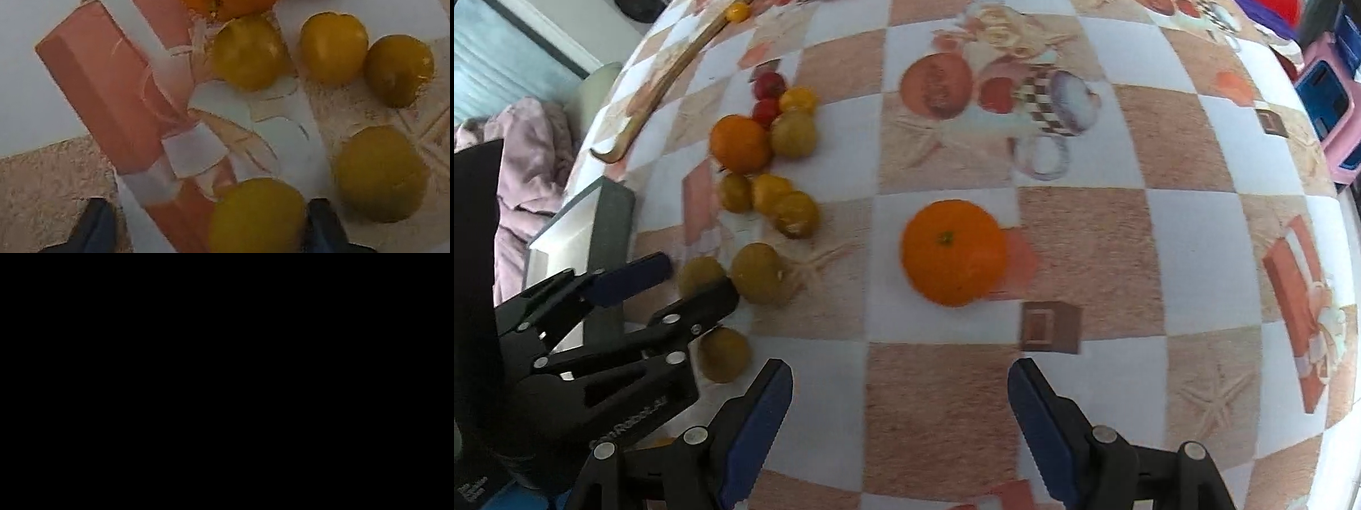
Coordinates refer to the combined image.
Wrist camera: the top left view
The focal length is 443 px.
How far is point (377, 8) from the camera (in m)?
0.149
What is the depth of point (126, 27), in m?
0.148
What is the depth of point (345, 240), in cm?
9.7
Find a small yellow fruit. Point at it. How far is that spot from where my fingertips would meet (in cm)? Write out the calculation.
Where the fingertips would meet: pixel (206, 209), depth ≈ 13.1 cm
Small yellow fruit: pixel (256, 230), depth ≈ 10.4 cm
Ahead = object depth - fingertip depth = 10.4 - 13.1 = -2.7 cm
Right of the fingertips ≈ 1.2 cm
Down from the fingertips ≈ -0.1 cm
Distance = √(ahead² + right² + down²) = √((-2.7)² + 1.2² + (-0.1)²) = 3.0 cm
